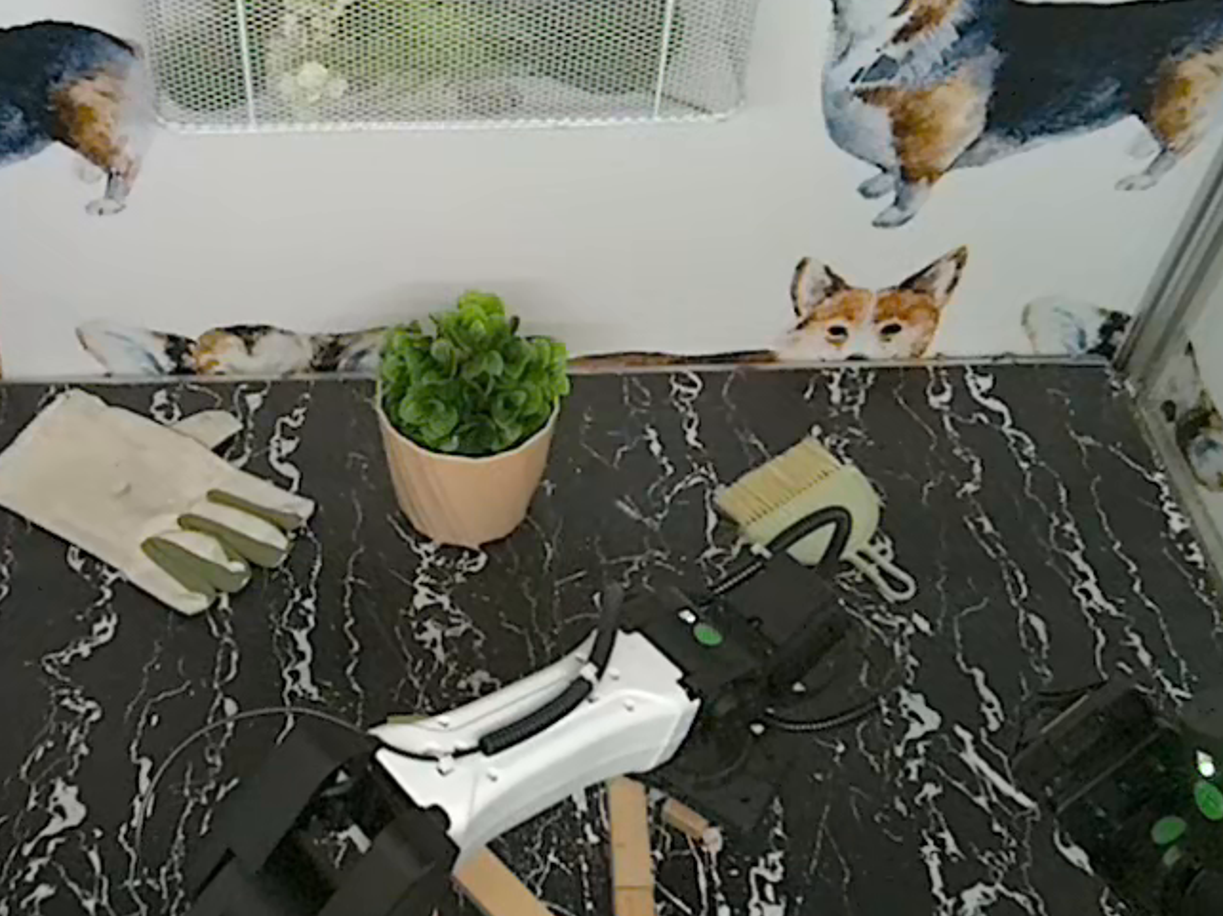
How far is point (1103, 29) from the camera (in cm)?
104.5
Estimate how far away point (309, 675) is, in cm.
104.3
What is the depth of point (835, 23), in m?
1.037
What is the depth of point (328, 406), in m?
1.231
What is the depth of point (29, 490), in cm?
116.9
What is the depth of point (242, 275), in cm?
121.3
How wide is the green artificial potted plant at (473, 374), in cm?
14.3
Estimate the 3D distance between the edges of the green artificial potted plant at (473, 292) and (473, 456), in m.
0.120
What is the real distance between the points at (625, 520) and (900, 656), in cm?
23.3
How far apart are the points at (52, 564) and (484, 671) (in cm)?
35.3
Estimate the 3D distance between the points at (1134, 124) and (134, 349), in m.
0.835
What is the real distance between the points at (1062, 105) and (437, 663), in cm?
64.0
